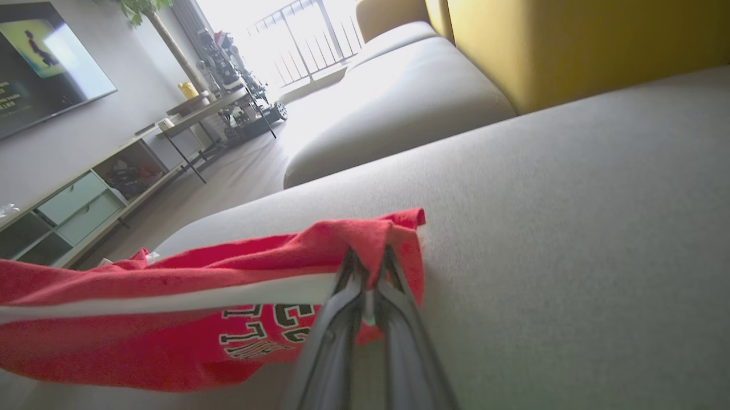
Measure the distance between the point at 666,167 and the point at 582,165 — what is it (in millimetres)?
61

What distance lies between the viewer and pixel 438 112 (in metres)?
0.598

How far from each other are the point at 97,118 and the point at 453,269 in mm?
2964

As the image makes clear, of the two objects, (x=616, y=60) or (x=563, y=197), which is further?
(x=616, y=60)

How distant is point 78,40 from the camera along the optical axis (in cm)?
202.3

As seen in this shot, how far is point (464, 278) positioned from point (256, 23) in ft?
12.463

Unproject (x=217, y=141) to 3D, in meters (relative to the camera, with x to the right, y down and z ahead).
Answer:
(-1.519, -0.654, 2.885)

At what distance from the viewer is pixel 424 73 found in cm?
81.4

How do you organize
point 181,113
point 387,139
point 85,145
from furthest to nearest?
point 181,113 → point 85,145 → point 387,139

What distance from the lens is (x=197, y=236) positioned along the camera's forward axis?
49.8 cm

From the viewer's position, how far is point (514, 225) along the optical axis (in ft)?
0.783

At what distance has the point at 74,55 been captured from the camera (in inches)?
77.64

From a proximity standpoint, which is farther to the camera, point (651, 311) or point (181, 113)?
point (181, 113)

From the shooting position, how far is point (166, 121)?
2.048m

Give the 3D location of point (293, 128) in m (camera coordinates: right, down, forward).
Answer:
(-0.604, -0.645, 2.393)

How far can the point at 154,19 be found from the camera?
8.039 ft

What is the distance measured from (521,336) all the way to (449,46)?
113.8cm

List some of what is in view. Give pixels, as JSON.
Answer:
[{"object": "garment", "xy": [171, 319]}]
